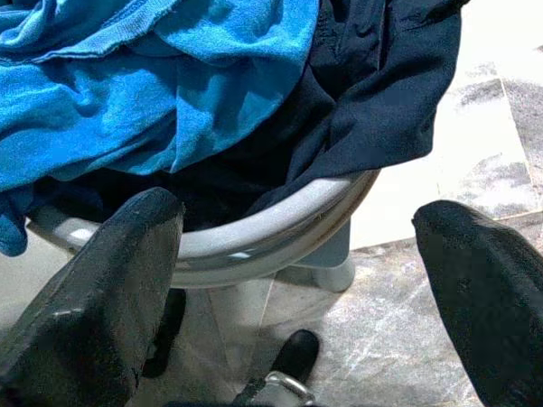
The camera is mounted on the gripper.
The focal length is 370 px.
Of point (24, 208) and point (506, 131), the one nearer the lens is point (24, 208).
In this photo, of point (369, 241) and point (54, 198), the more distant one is point (369, 241).
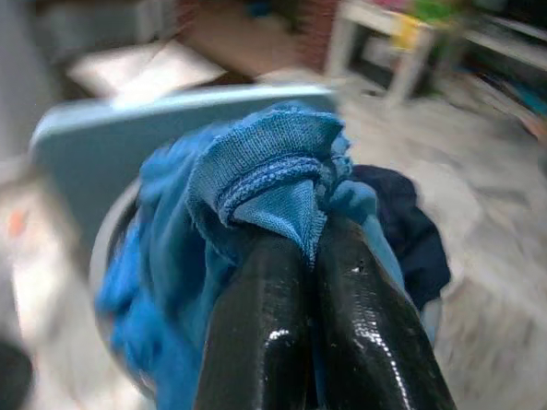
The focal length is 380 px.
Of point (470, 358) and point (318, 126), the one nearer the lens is point (318, 126).
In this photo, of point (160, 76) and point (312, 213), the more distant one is point (160, 76).
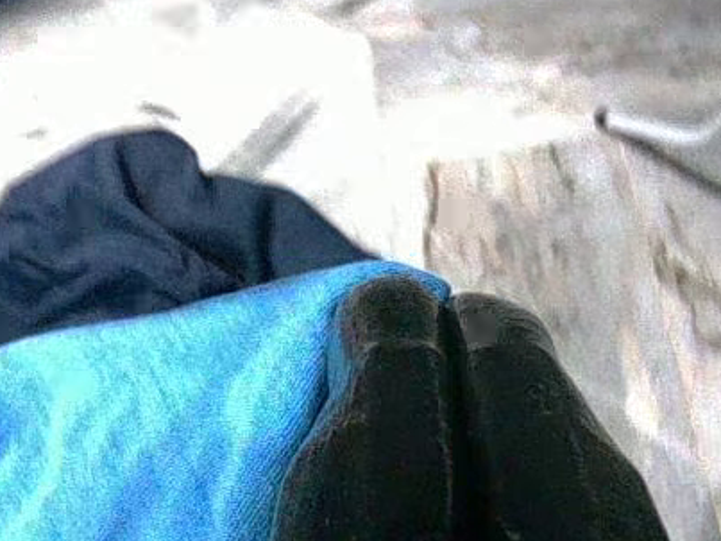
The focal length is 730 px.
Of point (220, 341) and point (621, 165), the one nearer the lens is point (220, 341).
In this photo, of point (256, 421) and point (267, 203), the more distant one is point (267, 203).
